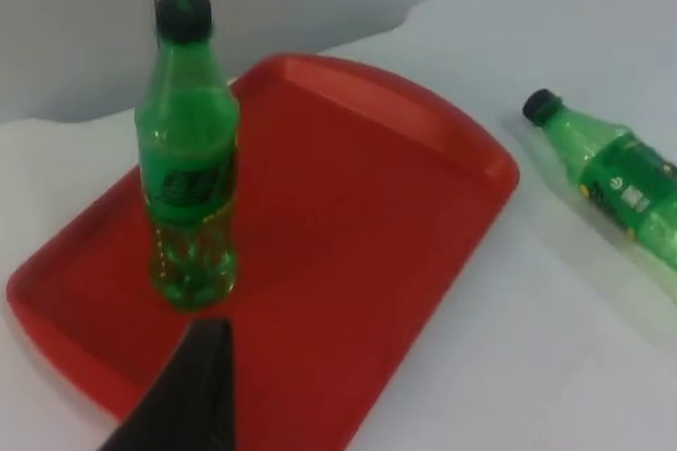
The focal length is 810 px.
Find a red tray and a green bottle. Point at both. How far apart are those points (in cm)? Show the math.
Red tray: pixel (374, 185), depth ≈ 67.0 cm
Green bottle: pixel (188, 117), depth ≈ 45.8 cm
Gap across the image ≈ 14.4 cm
Depth gap = 67.0 - 45.8 = 21.2 cm
Straight-line distance = √(gap across the image² + depth gap²) = √(14.4² + 21.2²) = 25.6 cm
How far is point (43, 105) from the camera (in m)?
0.717
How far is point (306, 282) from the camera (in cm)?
59.6
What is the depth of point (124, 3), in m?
0.687
